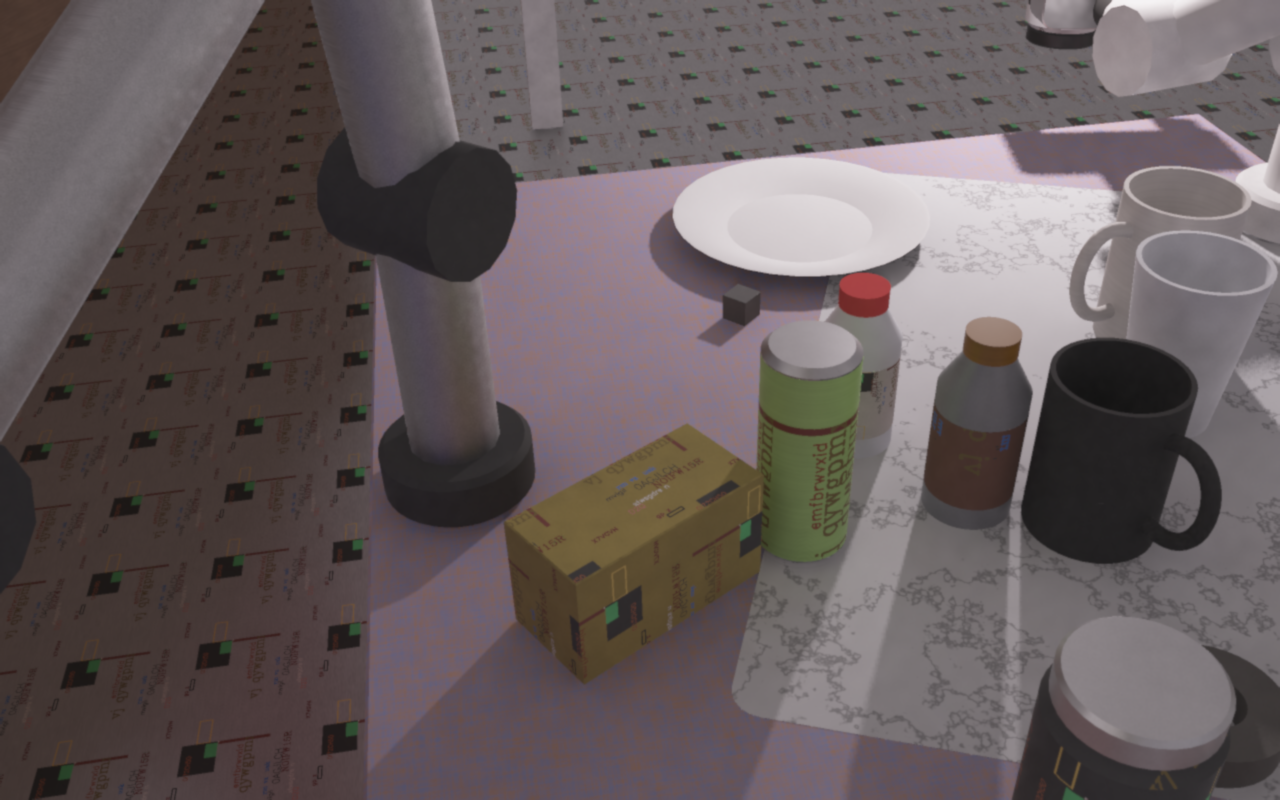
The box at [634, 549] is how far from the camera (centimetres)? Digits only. 59.3
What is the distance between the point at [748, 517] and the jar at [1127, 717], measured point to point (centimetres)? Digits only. 26.6
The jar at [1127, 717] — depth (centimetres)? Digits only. 40.6
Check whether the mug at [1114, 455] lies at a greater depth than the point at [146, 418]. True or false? false
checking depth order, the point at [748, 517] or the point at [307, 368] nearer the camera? point at [748, 517]
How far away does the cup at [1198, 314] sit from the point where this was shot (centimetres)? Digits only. 70.1
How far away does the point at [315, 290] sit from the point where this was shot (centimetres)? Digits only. 279.7
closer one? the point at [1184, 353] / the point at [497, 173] point at [497, 173]
